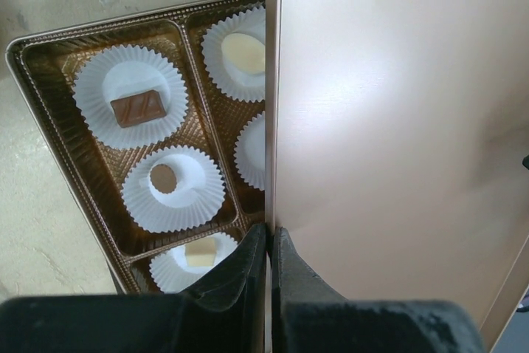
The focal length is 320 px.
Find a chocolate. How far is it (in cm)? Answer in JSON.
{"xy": [139, 108], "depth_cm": 23.8}
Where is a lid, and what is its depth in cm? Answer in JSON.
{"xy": [420, 90], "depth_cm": 14.6}
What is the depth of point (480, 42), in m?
0.14
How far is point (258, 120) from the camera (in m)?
0.26
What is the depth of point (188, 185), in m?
0.28
